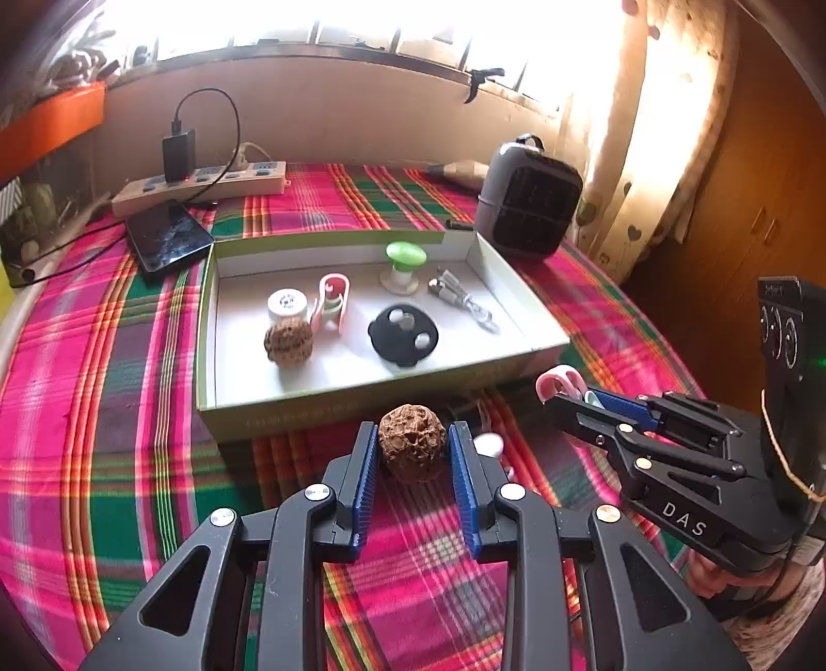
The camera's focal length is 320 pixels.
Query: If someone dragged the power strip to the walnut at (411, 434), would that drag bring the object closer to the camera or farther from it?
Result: closer
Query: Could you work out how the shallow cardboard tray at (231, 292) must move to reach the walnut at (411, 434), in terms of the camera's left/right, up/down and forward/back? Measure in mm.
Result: 139 millimeters right; 74 millimeters down; 105 millimeters back
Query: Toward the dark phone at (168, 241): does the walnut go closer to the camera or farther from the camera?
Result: farther
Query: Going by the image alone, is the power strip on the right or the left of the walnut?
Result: left
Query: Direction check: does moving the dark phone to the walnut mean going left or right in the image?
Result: right
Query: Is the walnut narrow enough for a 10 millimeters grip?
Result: no
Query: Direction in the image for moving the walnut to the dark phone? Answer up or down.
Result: up
